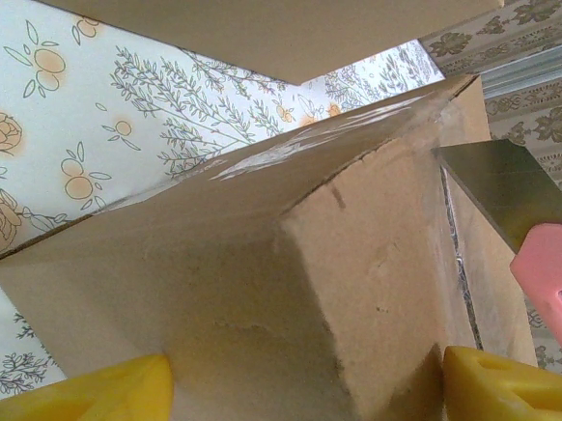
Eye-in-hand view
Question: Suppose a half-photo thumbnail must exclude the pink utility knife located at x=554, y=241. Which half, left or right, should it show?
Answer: left

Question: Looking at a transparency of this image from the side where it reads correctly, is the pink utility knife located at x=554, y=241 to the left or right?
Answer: right

